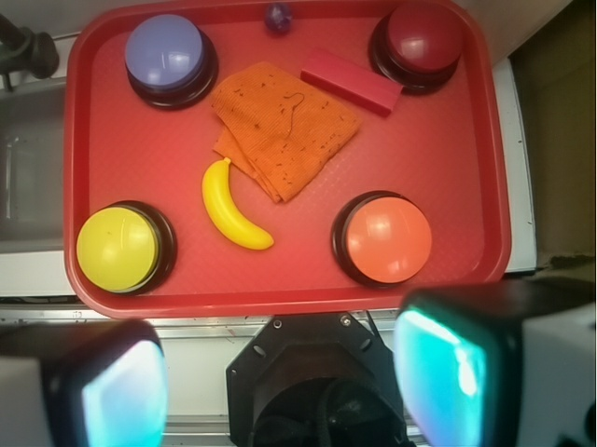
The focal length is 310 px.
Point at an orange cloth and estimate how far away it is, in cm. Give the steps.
Location: (284, 126)
Edge pixels: (224, 79), (324, 165)
Size in the image = sqrt((324 - 224)^2 + (165 - 79)^2) = 132 px
True size: about 11.1 cm
Depth = focal length * true size / size in the image = 310 * 11.1 / 132 = 26.1 cm
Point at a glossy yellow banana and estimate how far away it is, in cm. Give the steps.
Location: (222, 209)
Edge pixels: (208, 168), (252, 248)
Size in the image = sqrt((252 - 208)^2 + (248 - 168)^2) = 91 px
True size: about 7.9 cm
Depth = focal length * true size / size in the image = 310 * 7.9 / 91 = 26.9 cm
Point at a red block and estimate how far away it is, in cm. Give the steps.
Location: (352, 81)
Edge pixels: (306, 61), (396, 103)
Size in the image = sqrt((396 - 306)^2 + (103 - 61)^2) = 99 px
True size: about 8.8 cm
Depth = focal length * true size / size in the image = 310 * 8.8 / 99 = 27.6 cm
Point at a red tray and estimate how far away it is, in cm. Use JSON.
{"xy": [448, 178], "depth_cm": 28.7}
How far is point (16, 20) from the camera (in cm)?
26.6
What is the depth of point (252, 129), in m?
0.260
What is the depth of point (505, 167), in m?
0.277
